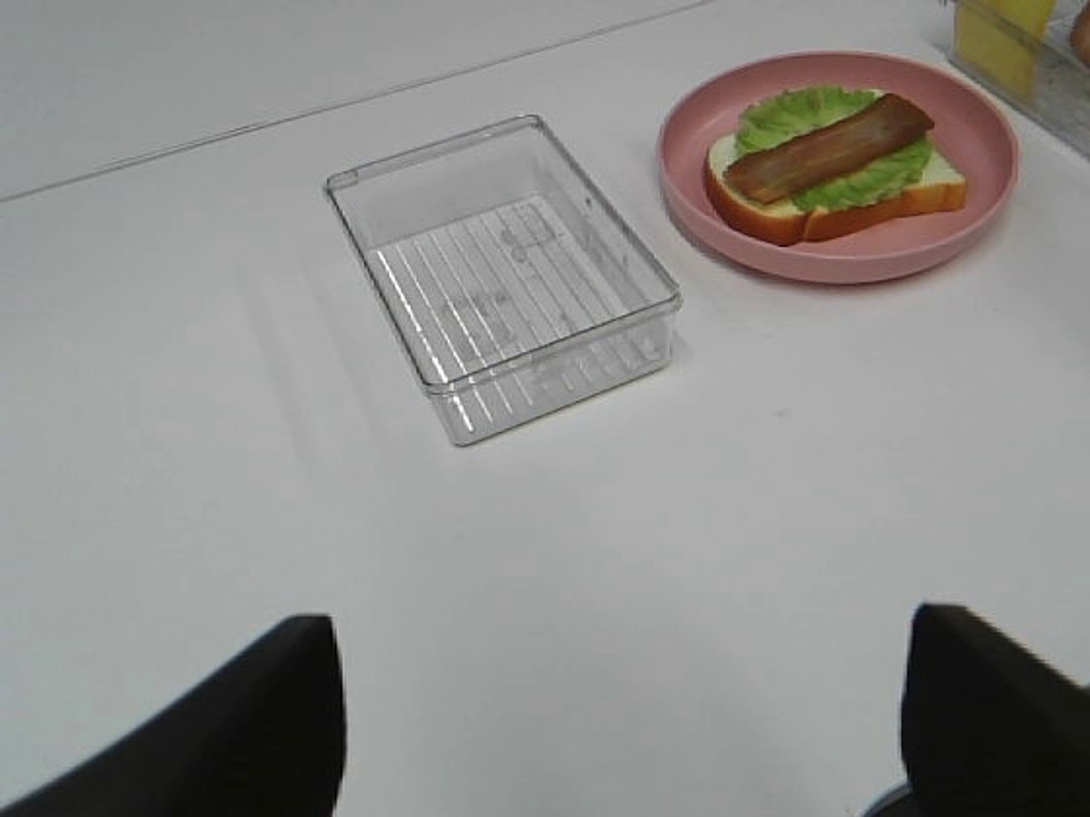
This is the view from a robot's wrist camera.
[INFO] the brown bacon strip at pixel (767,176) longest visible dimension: 4.8 inches.
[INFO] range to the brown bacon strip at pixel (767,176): 21.6 inches.
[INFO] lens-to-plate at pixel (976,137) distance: 23.0 inches.
